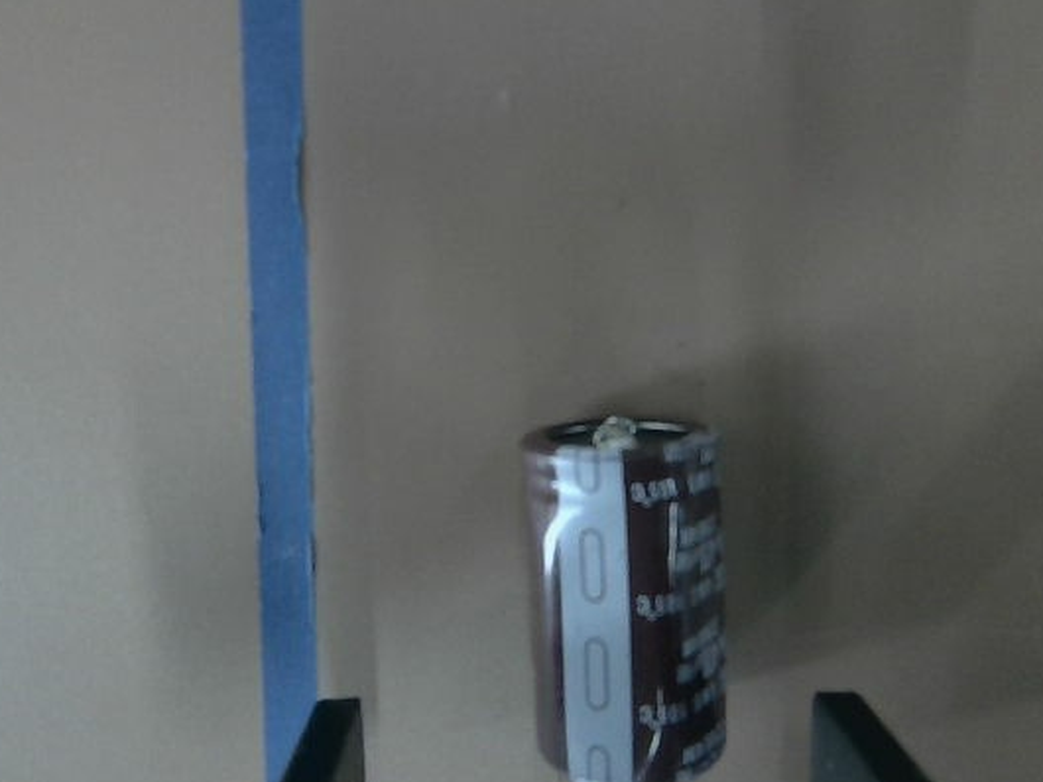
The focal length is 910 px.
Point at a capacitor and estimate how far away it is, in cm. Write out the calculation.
Location: (636, 611)
Endpoints: (536, 609), (725, 600)
Size in the image = sqrt((725 - 536)^2 + (609 - 600)^2) = 189 px
Physical size: about 2.9 cm
Depth = focal length * physical size / size in the image = 910 * 2.9 / 189 = 14.0 cm
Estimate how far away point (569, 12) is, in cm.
14.5
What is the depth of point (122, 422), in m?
0.159
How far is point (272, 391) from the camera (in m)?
0.157
